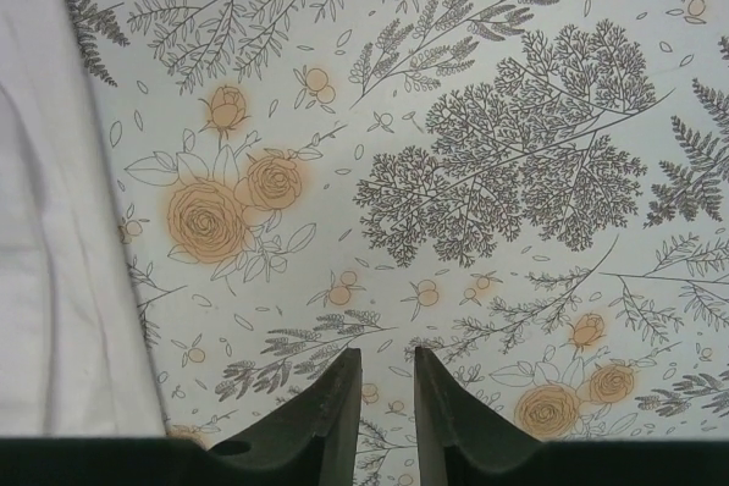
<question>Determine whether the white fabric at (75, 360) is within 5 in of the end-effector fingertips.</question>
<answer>No</answer>
